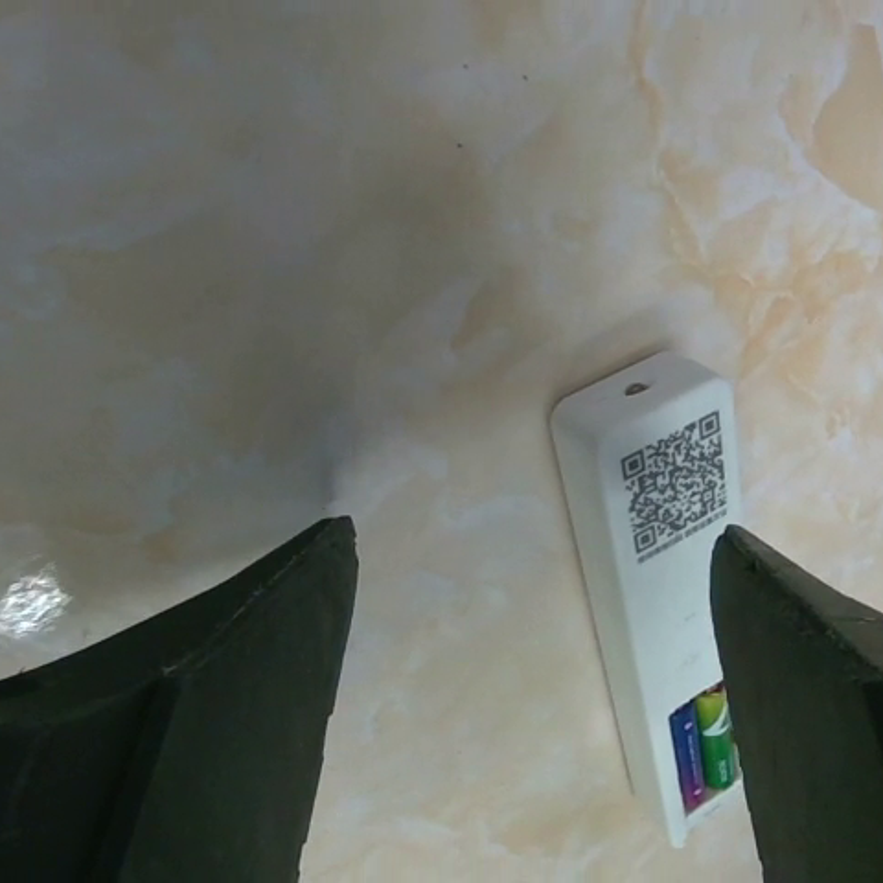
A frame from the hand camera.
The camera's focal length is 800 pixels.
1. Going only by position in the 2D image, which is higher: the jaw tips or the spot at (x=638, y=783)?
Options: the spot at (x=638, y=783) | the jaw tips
the jaw tips
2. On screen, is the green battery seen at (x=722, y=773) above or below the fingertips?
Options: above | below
below
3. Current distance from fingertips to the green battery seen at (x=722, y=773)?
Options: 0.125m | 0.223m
0.125m
